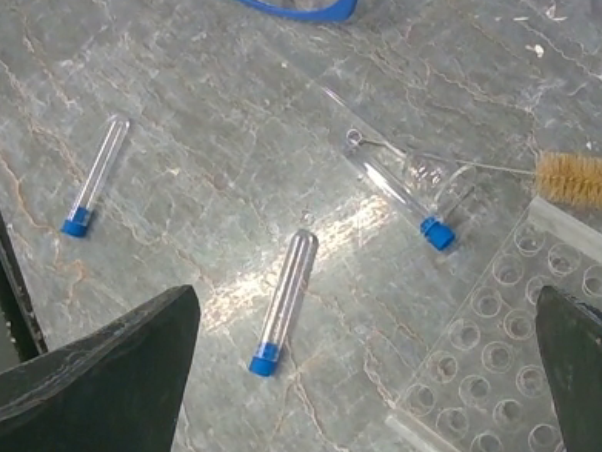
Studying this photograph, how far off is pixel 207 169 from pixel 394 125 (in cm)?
12.1

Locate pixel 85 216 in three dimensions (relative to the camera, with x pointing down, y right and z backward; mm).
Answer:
(-7, -137, -405)

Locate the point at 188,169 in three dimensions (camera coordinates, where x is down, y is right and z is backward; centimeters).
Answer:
(-3.6, -7.0, -39.2)

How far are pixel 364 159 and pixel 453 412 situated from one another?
150 millimetres

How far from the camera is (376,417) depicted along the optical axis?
319 millimetres

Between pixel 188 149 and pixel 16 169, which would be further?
pixel 16 169

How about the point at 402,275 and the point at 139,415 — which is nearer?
the point at 139,415

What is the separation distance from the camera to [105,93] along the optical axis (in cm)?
42.7

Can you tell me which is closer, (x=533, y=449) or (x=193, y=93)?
(x=533, y=449)

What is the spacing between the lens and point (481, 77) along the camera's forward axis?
0.34 meters

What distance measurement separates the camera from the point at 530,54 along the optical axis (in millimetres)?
333

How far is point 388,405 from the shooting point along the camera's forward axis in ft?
1.04

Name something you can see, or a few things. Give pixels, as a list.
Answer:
- rack [530, 368]

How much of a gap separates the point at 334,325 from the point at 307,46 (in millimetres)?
176

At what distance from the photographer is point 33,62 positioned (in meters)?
0.46

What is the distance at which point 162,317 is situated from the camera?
0.13 m

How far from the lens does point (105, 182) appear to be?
410 mm

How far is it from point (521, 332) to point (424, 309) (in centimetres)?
5.4
